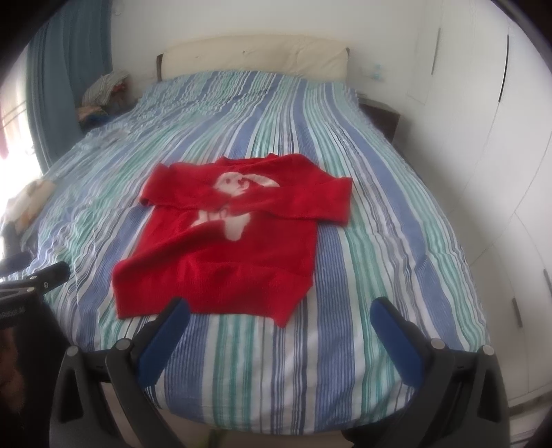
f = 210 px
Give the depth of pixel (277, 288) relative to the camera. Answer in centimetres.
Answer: 30.6
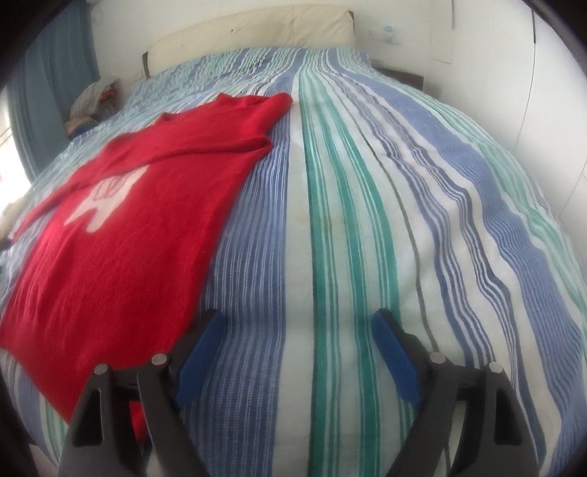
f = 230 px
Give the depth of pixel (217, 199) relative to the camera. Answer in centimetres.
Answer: 15.4
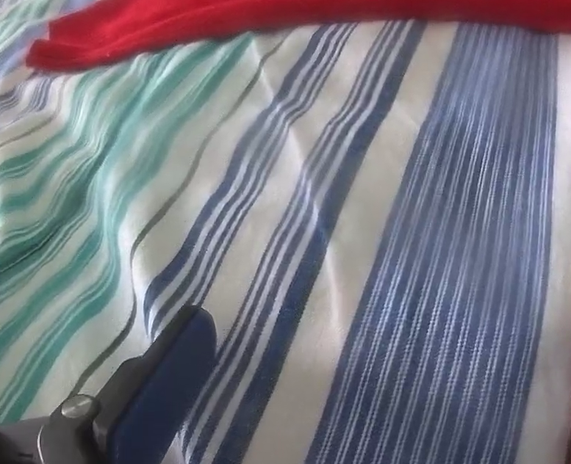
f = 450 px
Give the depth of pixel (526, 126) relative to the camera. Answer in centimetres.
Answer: 14.9
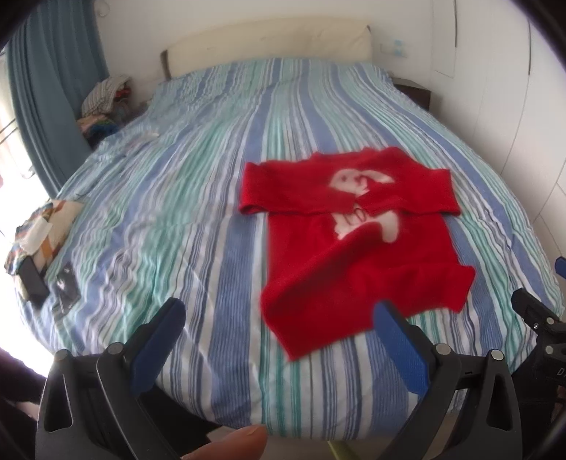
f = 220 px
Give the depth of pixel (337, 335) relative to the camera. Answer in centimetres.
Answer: 25.0
